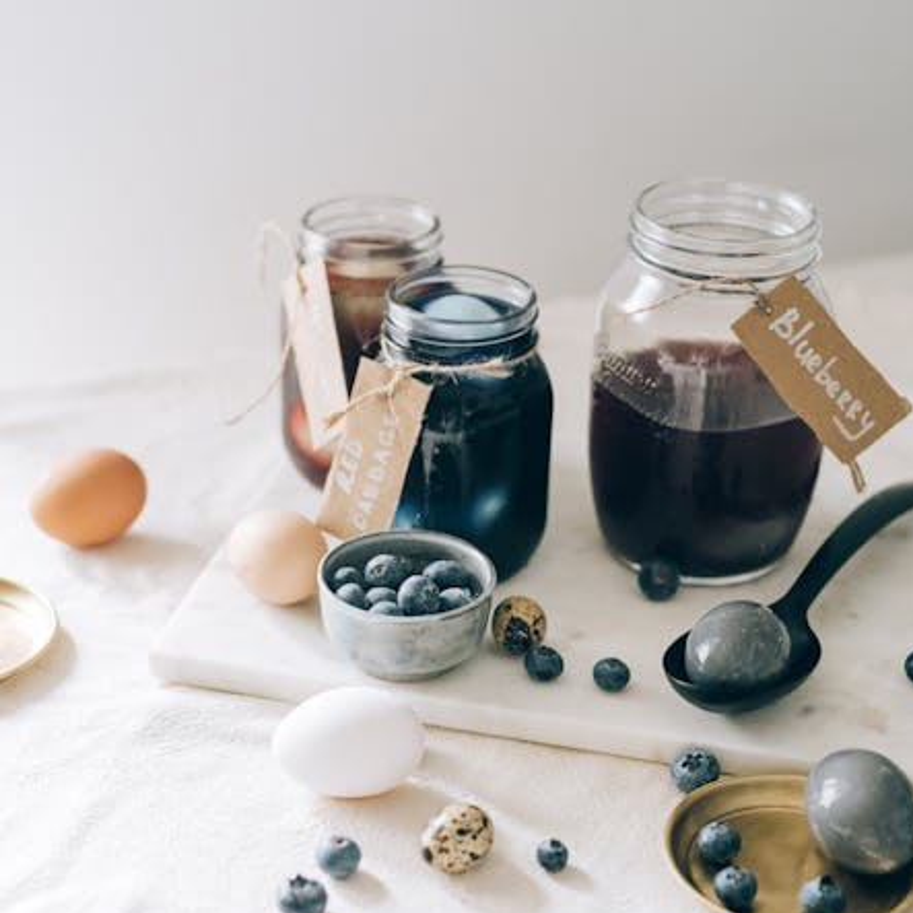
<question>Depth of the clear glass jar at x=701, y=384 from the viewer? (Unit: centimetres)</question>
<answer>107.0cm.</answer>
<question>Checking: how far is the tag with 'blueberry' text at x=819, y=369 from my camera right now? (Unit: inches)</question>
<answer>41.5in.</answer>
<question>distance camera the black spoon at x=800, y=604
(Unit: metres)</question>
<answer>1.072m.</answer>
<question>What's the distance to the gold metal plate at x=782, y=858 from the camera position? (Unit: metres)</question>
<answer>0.959m.</answer>
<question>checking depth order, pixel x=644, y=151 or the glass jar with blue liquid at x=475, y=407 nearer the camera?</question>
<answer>The glass jar with blue liquid at x=475, y=407.</answer>
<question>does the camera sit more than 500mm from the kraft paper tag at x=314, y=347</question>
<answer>Yes.</answer>
